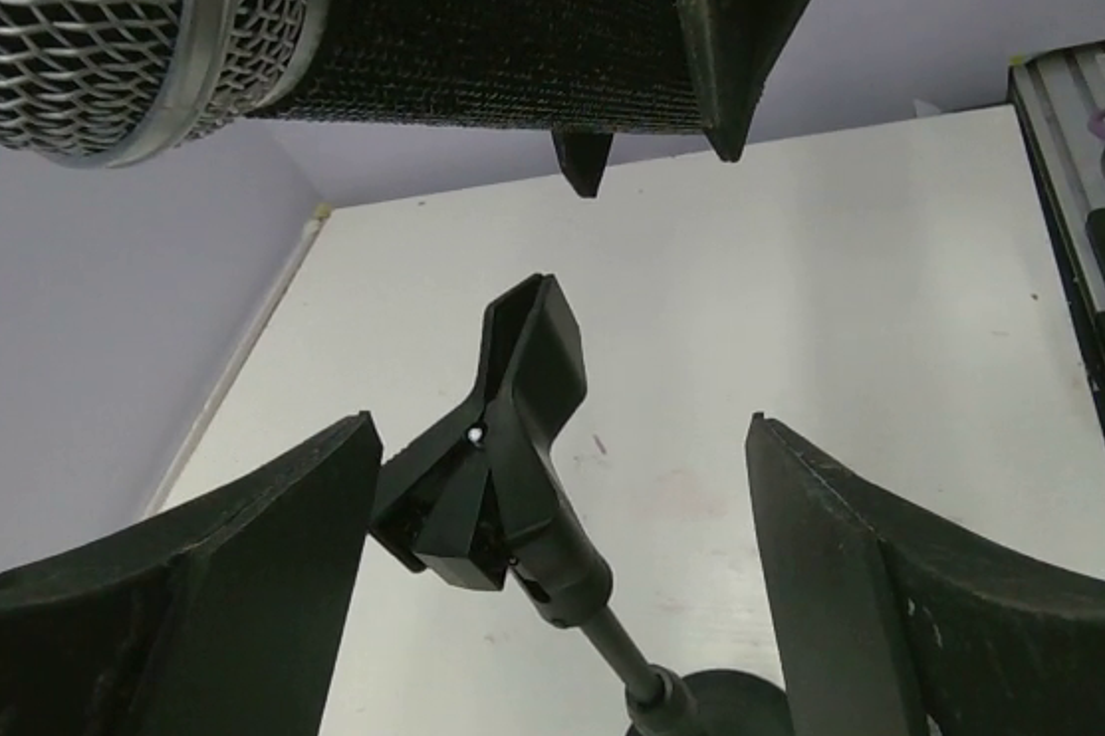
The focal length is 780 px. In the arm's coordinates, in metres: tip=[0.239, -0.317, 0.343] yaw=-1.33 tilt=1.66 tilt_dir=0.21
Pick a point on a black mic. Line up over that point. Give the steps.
Black mic: at (149, 0)
Spot straight below the gripper: (561, 440)
Error right in the picture ≈ -0.006 m
Error up in the picture ≈ -0.014 m (as if seen from straight overhead; perspective puts the point's pixel above the landing spot)
Picture right, in the arm's axes = (cos(yaw), sin(yaw)) = (cos(-1.33), sin(-1.33)) = (0.238, -0.971)
Picture up, in the arm's axes = (-sin(yaw), cos(yaw)) = (0.971, 0.238)
Move = error right × picture right + error up × picture up = -0.006 × (0.238, -0.971) + (-0.014) × (0.971, 0.238) = (-0.015, 0.002) m
Target = tip + move = (0.239, -0.317) + (-0.015, 0.002) = (0.224, -0.315) m
Length of the move = √((-0.015)² + 0.002²) = 0.015 m
Lined up before the move (within 0.02 m)? 0.015 < 0.02, so yes
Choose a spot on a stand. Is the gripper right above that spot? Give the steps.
Stand: at (473, 506)
Spot straight below the gripper: (561, 440)
Error right in the picture ≈ -0.027 m
Error up in the picture ≈ 0.003 m
Picture right, in the arm's axes = (cos(yaw), sin(yaw)) = (cos(-1.33), sin(-1.33)) = (0.238, -0.971)
Picture up, in the arm's axes = (-sin(yaw), cos(yaw)) = (0.971, 0.238)
Move = error right × picture right + error up × picture up = -0.027 × (0.238, -0.971) + 0.003 × (0.971, 0.238) = (-0.004, 0.027) m
Target = tip + move = (0.239, -0.317) + (-0.004, 0.027) = (0.235, -0.290) m
Length of the move = √((-0.004)² + 0.027²) = 0.027 m
Lined up (within 0.02 m)? 0.027 ≥ 0.02, so no
